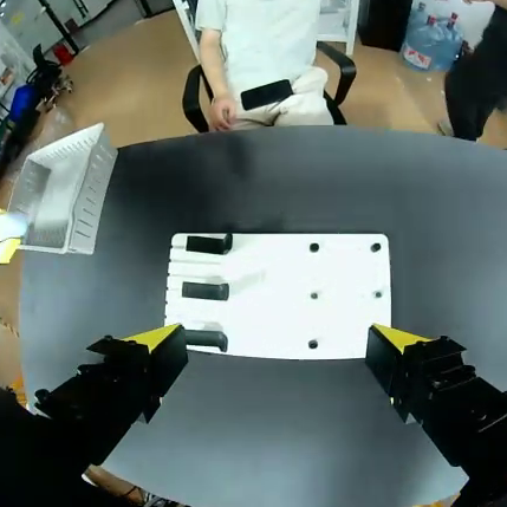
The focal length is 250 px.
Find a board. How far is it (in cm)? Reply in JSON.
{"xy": [288, 291], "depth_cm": 30.7}
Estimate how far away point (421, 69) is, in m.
1.329
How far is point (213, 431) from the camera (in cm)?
26.6
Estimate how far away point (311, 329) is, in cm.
29.3
